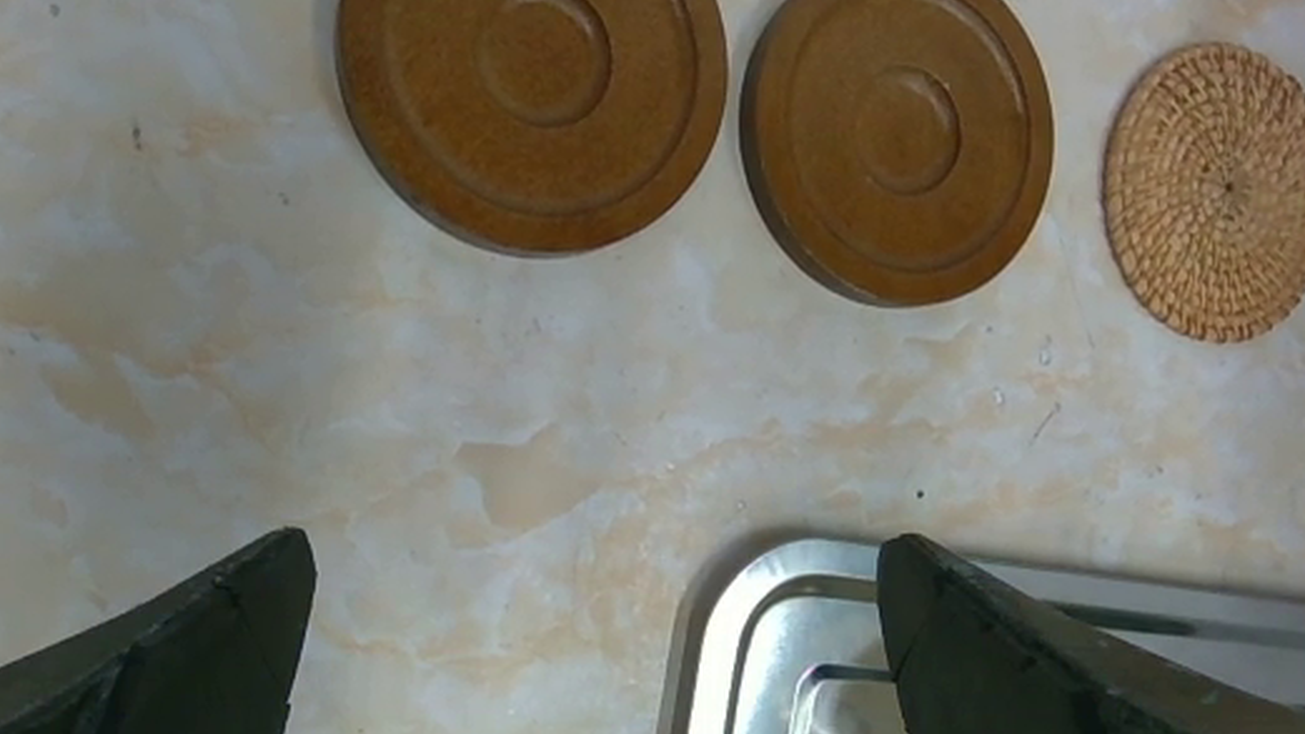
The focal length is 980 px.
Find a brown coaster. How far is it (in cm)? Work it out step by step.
Position in the image: (529, 21)
Endpoints: (339, 48), (725, 48)
Apparent size = 725 - 339 = 386 px
Physical size ≈ 10.8 cm
Depth = focal length * physical size / apparent size = 980 * 10.8 / 386 = 27.4 cm
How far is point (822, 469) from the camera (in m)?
0.310
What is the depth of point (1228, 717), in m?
0.078
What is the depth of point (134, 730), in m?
0.094
